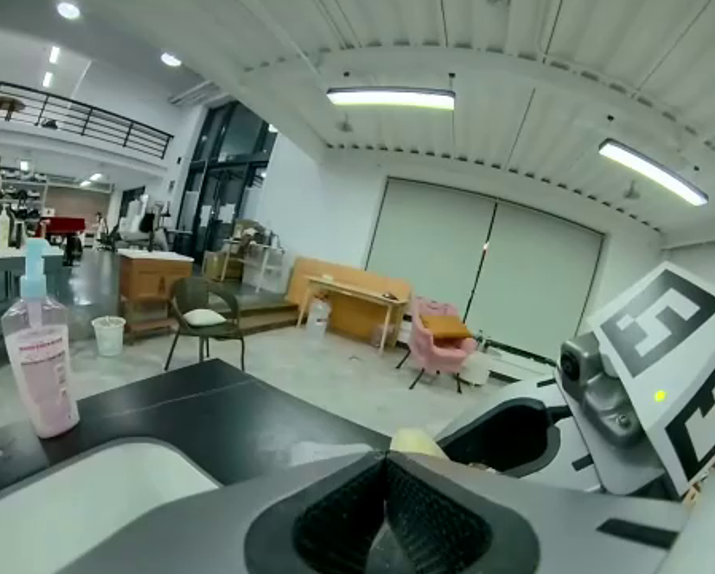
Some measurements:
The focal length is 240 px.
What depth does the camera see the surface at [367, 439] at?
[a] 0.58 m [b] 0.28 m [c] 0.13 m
b
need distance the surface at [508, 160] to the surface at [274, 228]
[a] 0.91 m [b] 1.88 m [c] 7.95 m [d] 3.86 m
d
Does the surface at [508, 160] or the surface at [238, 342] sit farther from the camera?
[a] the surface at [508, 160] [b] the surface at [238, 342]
a
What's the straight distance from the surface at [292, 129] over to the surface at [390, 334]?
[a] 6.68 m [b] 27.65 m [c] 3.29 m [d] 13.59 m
c
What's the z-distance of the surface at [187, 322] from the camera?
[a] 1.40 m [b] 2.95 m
a
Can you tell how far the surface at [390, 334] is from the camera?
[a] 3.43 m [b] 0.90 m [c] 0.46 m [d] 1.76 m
a
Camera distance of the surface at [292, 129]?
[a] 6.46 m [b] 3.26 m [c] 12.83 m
b
